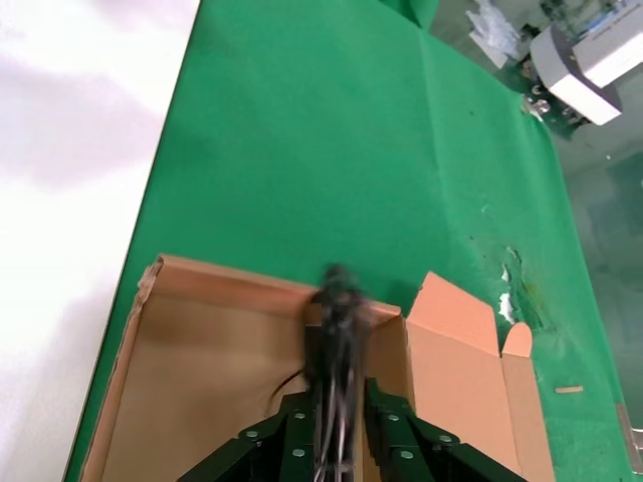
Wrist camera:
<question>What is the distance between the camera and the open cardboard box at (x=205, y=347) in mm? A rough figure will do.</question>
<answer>I'd estimate 262 mm.</answer>
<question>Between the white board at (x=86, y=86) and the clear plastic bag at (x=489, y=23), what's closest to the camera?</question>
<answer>Closer: the white board</answer>
